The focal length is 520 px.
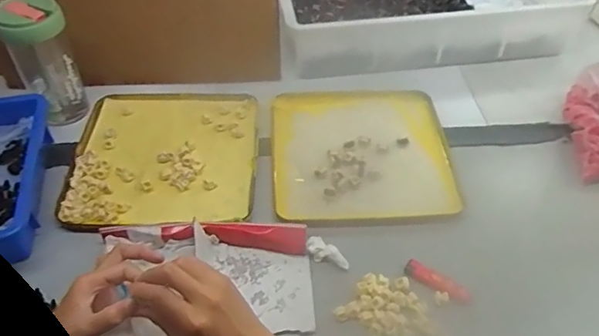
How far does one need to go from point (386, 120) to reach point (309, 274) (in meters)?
0.272

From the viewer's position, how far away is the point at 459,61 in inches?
33.81

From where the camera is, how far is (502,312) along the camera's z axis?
1.965ft

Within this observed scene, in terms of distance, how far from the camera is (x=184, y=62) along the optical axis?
80.4 cm

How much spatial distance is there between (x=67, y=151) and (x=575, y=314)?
0.659 m

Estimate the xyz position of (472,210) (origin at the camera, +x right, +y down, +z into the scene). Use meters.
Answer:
(0.222, 0.055, 0.666)

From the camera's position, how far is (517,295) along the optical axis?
60.5 cm

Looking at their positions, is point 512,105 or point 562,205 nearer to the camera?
point 562,205

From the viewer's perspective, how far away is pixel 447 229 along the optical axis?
0.647 metres

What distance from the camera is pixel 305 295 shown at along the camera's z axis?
1.845 feet

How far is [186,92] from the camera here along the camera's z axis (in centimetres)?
79.4

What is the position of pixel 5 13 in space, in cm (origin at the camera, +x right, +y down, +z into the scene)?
(-35.3, -18.5, 62.4)

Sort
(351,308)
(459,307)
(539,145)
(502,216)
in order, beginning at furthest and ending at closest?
(539,145), (502,216), (459,307), (351,308)

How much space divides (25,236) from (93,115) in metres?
0.219

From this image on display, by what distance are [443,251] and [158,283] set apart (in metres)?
0.346

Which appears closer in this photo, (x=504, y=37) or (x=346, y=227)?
(x=346, y=227)

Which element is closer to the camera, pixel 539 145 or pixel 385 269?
pixel 385 269

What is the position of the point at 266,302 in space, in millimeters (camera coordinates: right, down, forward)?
(-35, 143, 554)

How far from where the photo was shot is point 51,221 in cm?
62.2

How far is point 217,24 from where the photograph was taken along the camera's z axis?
77.9 centimetres

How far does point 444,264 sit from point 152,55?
51.8 centimetres

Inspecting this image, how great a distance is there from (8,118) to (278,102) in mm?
363

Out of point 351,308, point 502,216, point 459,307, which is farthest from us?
point 502,216
